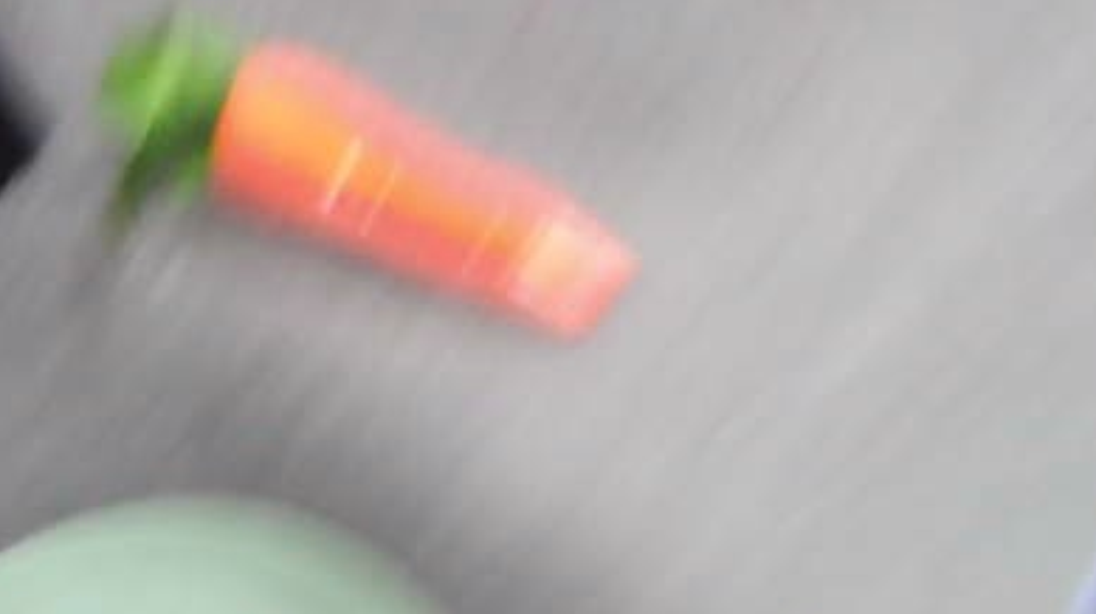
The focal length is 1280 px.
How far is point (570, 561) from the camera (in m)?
0.38
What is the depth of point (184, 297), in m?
0.44
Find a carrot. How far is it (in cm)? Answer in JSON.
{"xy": [297, 142], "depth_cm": 42.2}
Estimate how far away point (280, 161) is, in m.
0.42
